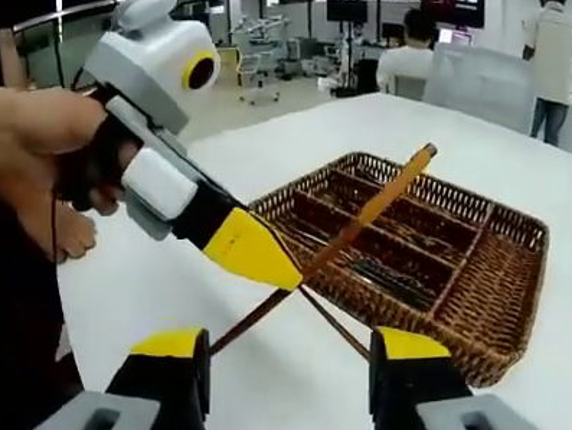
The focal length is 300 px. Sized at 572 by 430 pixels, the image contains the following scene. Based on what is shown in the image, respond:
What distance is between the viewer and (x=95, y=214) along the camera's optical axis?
483 mm

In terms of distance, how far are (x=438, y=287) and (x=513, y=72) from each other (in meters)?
0.956

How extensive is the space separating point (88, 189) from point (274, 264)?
12.3 centimetres

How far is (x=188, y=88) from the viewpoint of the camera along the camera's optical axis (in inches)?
6.31

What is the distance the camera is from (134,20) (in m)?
0.128

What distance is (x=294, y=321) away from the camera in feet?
0.996

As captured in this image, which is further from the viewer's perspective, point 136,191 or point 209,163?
point 209,163

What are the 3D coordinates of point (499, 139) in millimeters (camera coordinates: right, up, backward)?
(630, 213, -716)

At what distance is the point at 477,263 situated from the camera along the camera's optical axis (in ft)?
1.099

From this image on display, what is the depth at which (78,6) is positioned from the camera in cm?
365.0

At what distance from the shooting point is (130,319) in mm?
302

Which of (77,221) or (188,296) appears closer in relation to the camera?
(188,296)

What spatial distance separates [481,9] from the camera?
1643 mm

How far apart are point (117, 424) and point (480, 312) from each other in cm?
34.4

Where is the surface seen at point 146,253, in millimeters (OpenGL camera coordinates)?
(-197, -56, -396)

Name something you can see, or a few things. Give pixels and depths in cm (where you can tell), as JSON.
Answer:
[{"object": "chopstick", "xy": [371, 211]}, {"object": "basket", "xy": [500, 292], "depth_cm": 29.2}]

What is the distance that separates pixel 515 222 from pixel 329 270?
296 millimetres

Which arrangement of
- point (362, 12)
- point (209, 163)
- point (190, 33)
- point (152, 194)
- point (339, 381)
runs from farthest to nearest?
1. point (362, 12)
2. point (209, 163)
3. point (339, 381)
4. point (190, 33)
5. point (152, 194)
